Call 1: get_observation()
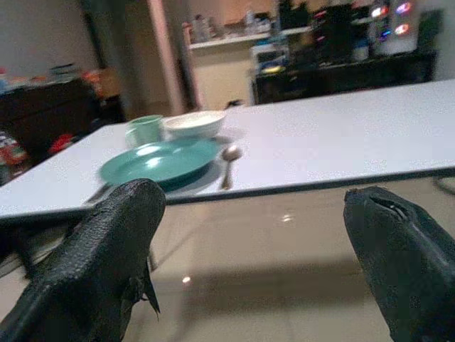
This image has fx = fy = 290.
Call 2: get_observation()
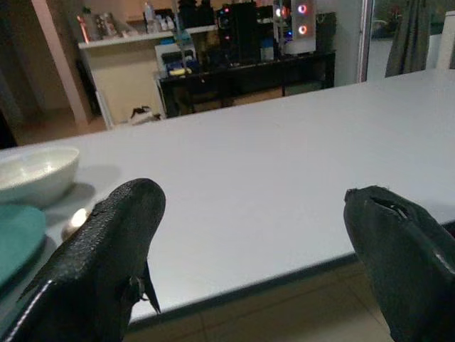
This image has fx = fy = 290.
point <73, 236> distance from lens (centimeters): 7
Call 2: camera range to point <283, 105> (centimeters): 86
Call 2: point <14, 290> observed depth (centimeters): 28
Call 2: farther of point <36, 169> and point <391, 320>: point <36, 169>
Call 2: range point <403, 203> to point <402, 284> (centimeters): 2
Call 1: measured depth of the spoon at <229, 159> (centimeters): 60
